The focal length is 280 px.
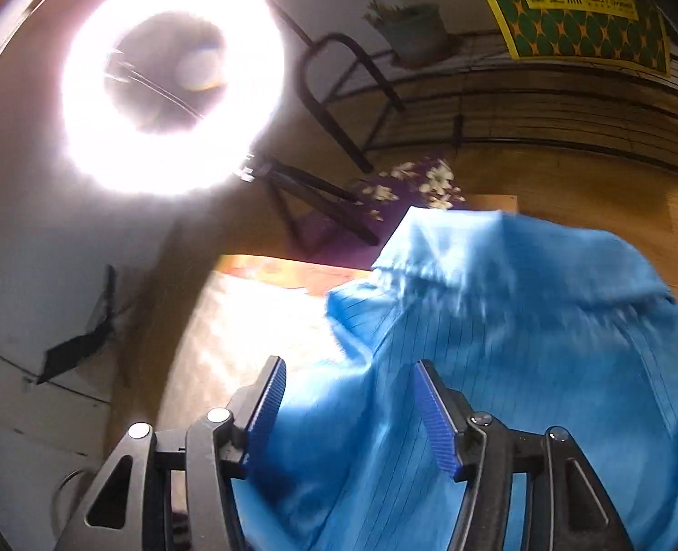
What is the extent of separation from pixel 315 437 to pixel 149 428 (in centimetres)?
8.5

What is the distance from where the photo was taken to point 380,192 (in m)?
0.47

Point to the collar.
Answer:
[502, 255]

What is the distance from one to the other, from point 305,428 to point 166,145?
301mm

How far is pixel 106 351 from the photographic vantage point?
173.2 centimetres

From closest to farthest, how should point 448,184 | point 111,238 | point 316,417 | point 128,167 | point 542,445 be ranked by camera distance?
point 542,445
point 316,417
point 128,167
point 448,184
point 111,238

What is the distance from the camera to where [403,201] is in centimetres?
42.7

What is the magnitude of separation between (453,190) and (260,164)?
0.27 metres

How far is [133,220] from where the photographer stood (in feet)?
5.92

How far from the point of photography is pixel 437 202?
387 millimetres

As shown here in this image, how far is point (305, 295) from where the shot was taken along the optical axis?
0.25 meters

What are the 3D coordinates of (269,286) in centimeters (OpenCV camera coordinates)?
(-7.2, 1.1, 28.8)

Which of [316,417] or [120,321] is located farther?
[120,321]

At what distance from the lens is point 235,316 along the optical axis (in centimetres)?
30.2

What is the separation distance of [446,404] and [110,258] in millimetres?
2494

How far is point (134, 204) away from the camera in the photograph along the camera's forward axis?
1782 mm

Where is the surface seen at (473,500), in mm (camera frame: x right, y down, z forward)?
(30, 50, 42)

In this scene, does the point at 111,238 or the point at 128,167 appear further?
the point at 111,238
